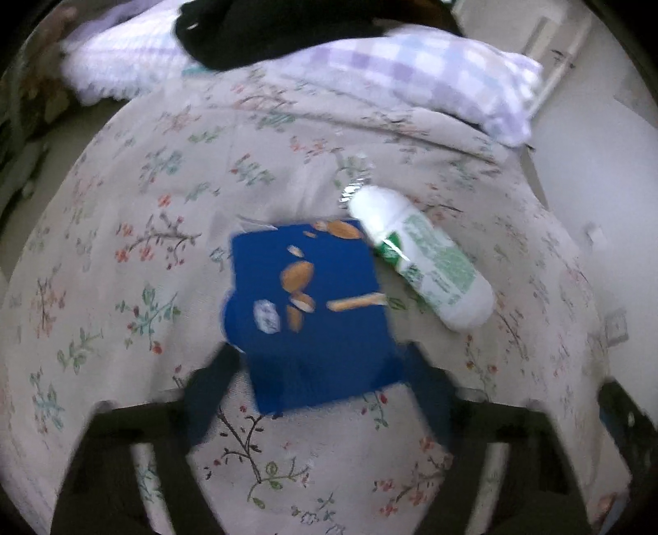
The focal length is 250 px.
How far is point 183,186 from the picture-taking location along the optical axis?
146 mm

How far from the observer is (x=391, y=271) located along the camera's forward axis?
14.8cm

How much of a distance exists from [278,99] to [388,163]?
0.346ft

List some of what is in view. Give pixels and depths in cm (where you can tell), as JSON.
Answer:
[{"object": "green label", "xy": [423, 259], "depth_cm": 12.8}, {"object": "blue snack packet", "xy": [312, 312], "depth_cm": 11.0}, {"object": "black garment", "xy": [255, 32]}, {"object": "flowered bedspread", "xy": [123, 230], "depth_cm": 12.4}]

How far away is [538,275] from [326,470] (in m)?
0.261

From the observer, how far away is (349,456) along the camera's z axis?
0.336ft

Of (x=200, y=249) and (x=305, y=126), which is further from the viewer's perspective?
(x=305, y=126)

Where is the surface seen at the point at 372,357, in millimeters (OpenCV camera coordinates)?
(22, 36, 108)

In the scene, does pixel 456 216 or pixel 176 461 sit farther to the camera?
pixel 456 216

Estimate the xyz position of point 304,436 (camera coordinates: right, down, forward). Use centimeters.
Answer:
(-0.8, 7.5, 10.3)

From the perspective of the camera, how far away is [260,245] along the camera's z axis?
11.9 cm

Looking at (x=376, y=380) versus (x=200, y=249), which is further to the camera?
(x=200, y=249)

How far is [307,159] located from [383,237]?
3.44 inches

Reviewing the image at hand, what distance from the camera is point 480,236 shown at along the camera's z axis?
7.43 inches

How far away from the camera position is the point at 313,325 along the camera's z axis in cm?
10.8

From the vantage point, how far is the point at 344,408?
0.370 ft

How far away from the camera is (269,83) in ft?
0.564

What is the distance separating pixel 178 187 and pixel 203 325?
9.9 centimetres
